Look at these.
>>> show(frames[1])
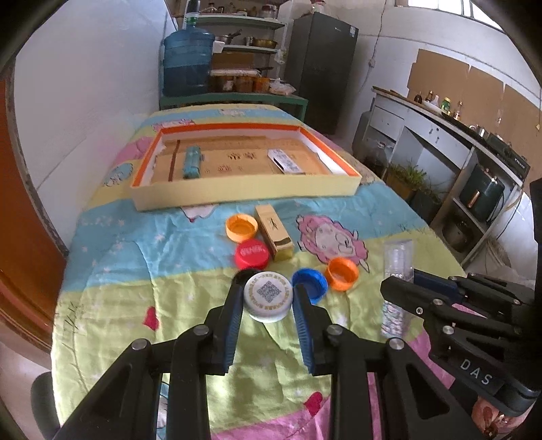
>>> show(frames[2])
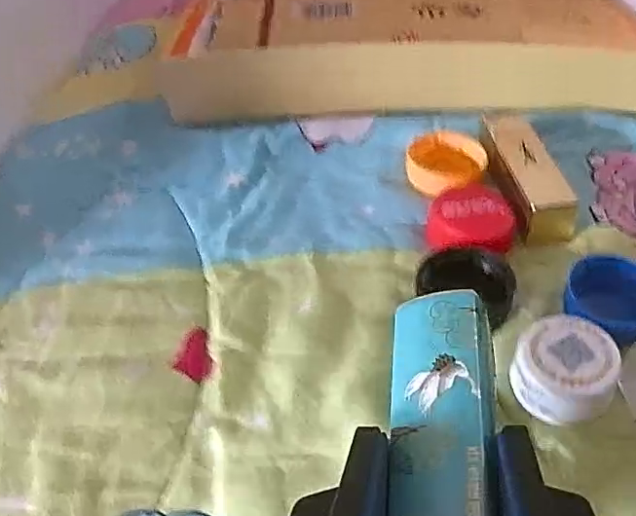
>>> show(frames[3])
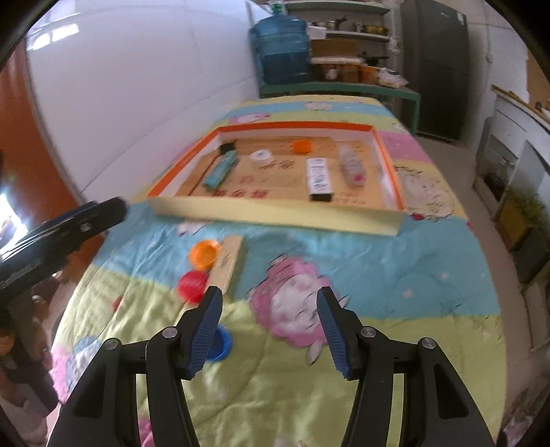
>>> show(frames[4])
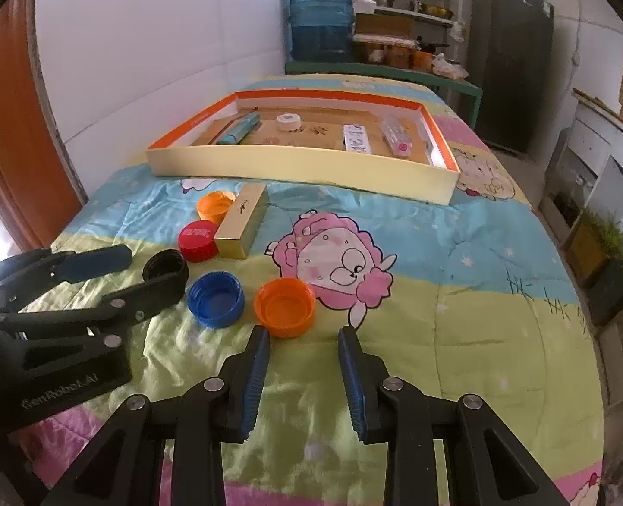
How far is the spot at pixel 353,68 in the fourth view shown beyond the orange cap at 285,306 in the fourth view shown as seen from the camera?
71.2 cm.

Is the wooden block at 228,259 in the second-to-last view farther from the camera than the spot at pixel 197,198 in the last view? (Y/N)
N.

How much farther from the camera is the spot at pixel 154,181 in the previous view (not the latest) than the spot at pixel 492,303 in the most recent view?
21.4 cm.

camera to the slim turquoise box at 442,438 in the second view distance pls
11.3 cm.

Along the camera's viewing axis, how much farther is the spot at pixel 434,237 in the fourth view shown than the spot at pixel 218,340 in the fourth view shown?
5.1 cm.

